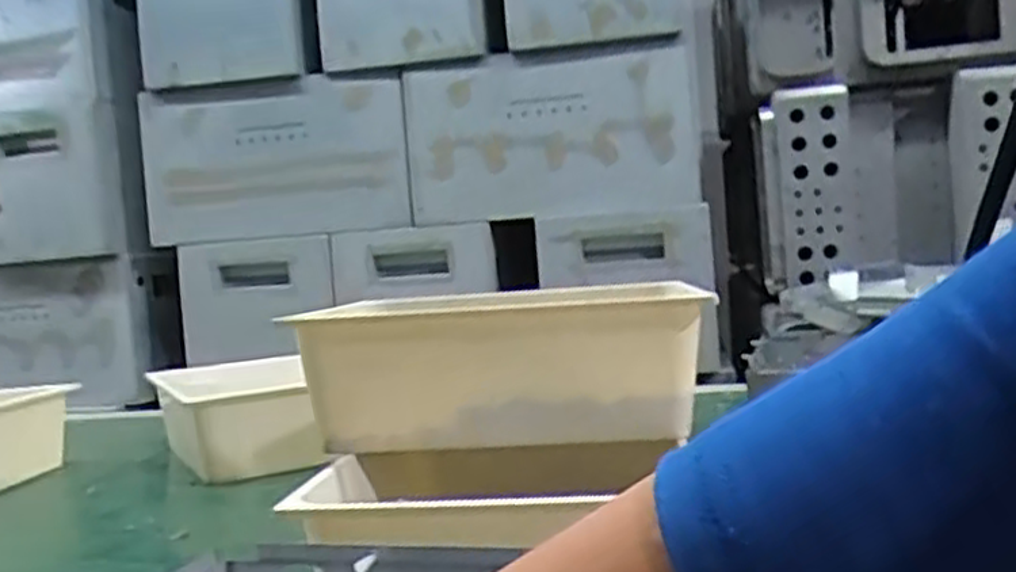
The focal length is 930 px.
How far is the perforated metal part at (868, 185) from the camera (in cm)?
162.5
